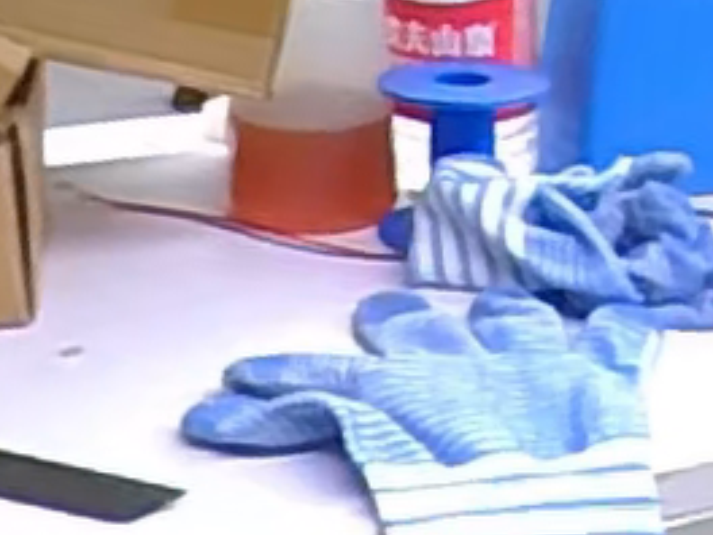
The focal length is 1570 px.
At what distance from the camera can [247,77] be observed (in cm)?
52.5

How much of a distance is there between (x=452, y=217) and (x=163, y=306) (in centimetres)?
10.5

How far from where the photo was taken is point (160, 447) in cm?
44.5

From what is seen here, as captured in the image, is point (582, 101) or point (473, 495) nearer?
point (473, 495)

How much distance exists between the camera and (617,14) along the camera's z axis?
2.060 feet

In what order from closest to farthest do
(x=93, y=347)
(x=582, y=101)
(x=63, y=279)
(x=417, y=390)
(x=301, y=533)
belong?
(x=301, y=533) < (x=417, y=390) < (x=93, y=347) < (x=63, y=279) < (x=582, y=101)

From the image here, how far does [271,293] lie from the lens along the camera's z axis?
0.551m

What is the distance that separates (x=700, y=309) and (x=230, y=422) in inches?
6.80

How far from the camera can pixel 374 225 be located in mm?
620

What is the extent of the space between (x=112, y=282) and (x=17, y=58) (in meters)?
0.102

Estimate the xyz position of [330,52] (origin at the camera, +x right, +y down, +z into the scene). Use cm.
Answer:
(-1.0, -8.1, 60.0)

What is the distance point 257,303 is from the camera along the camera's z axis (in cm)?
54.1

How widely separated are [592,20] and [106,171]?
217 millimetres

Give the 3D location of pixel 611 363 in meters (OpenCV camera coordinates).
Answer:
(0.078, 0.029, 0.478)

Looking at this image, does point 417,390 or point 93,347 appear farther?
point 93,347

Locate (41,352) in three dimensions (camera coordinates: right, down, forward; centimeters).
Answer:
(-9.9, 2.7, 50.5)

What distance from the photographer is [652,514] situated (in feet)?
1.377

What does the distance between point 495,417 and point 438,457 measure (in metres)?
0.028

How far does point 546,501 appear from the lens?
41.7cm

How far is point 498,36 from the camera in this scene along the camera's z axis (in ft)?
2.037

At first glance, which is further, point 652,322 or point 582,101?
point 582,101

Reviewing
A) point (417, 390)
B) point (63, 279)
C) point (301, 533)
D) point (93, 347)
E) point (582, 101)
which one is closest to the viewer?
point (301, 533)
